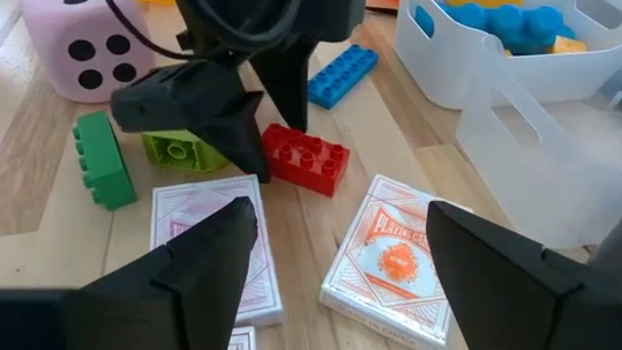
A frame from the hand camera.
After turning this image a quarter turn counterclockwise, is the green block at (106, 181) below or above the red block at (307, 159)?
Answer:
below
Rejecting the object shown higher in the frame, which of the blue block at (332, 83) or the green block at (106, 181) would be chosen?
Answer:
the green block
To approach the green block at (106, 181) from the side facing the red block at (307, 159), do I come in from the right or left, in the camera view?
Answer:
right
